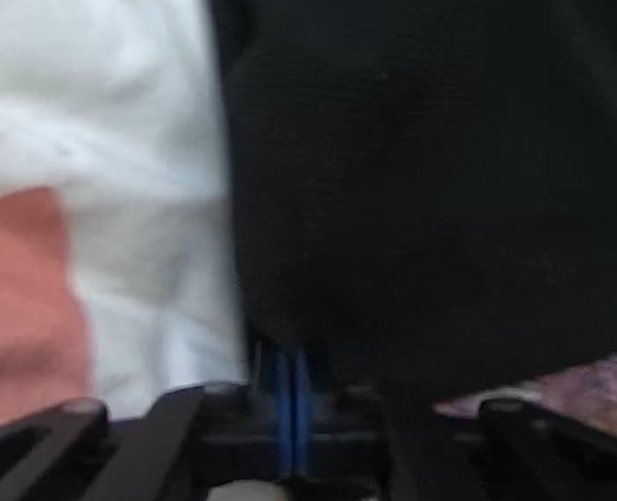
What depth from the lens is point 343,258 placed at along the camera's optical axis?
0.161 meters

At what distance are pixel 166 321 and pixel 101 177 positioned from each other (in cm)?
3.8

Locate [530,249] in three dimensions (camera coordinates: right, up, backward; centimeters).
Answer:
(7.1, 0.0, -19.8)

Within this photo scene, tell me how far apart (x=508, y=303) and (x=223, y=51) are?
0.375ft

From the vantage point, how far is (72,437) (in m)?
0.081

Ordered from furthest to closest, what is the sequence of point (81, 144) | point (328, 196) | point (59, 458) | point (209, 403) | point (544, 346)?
point (544, 346) → point (328, 196) → point (81, 144) → point (209, 403) → point (59, 458)

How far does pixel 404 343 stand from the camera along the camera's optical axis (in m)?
0.175

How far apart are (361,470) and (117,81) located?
0.100 m

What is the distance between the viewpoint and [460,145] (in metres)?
0.179

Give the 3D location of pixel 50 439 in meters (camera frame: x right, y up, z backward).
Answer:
(-0.035, -0.026, -0.080)

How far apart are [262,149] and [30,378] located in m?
0.077

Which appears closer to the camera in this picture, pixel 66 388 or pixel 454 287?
pixel 66 388

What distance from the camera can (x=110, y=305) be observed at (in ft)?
0.476

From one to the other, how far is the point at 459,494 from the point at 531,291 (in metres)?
0.144

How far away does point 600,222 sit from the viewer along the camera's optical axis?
0.735ft

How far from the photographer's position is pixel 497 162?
18.7 cm

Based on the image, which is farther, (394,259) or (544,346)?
(544,346)

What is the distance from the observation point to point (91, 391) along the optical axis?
143 millimetres

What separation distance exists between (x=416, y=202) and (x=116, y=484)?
0.119 meters

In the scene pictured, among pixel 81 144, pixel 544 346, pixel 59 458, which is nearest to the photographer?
pixel 59 458

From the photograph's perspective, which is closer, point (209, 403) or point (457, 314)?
point (209, 403)

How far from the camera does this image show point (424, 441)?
83mm

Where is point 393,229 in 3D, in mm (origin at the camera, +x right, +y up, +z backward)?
(22, 5, -168)
